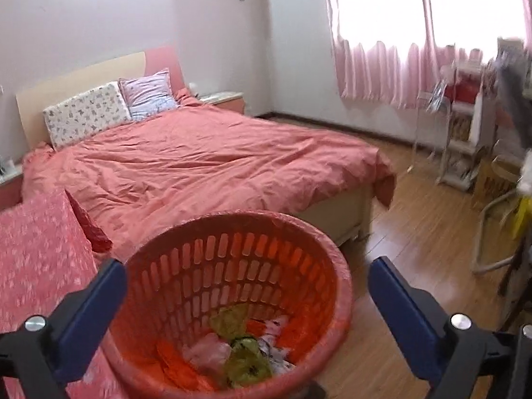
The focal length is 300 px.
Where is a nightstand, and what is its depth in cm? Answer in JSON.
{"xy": [232, 102], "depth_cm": 266.7}
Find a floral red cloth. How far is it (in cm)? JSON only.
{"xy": [15, 266], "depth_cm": 32.4}
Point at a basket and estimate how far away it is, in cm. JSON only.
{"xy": [270, 261], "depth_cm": 42.2}
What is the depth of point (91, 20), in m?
1.994
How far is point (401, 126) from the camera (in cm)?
222.1
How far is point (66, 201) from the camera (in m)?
0.519
